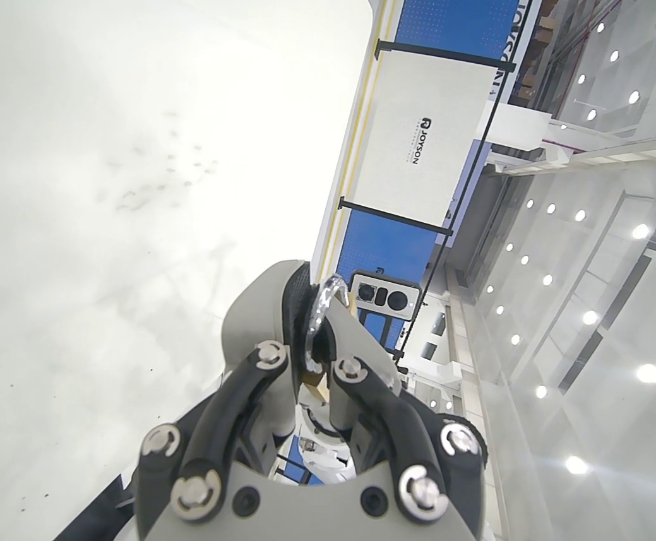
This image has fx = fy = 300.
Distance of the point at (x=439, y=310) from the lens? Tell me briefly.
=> The point at (x=439, y=310) appears at a camera distance of 682.0 centimetres.
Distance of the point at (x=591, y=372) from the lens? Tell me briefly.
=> The point at (x=591, y=372) appears at a camera distance of 407.0 centimetres.
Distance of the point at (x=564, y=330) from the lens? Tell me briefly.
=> The point at (x=564, y=330) appears at a camera distance of 472.6 centimetres.
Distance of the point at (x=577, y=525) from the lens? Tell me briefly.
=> The point at (x=577, y=525) appears at a camera distance of 336.3 centimetres.
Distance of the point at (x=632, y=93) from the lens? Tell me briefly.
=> The point at (x=632, y=93) appears at a camera distance of 405.8 centimetres.
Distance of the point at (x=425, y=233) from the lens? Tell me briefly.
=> The point at (x=425, y=233) appears at a camera distance of 316.2 centimetres.
